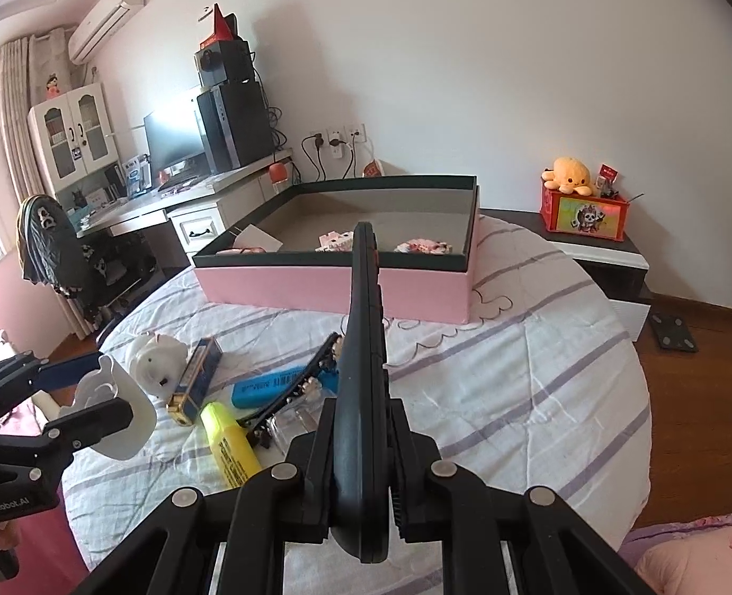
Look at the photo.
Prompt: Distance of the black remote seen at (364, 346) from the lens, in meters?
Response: 0.098 meters.

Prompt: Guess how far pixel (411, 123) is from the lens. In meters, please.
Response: 1.203 meters.

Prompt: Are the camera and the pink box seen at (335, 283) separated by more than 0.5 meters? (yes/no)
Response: No.

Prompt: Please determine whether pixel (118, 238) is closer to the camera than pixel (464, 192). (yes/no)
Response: No.

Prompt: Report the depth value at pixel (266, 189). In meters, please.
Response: 1.269 meters.

